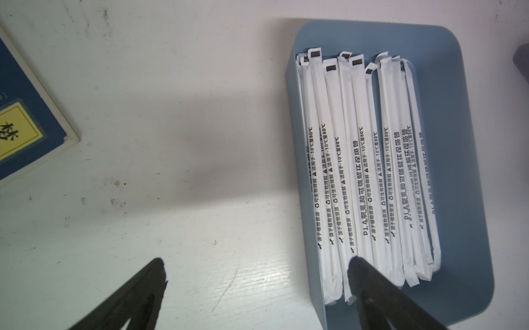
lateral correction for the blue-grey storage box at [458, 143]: right
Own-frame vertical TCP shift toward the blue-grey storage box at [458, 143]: up
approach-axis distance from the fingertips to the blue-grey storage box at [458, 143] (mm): 126
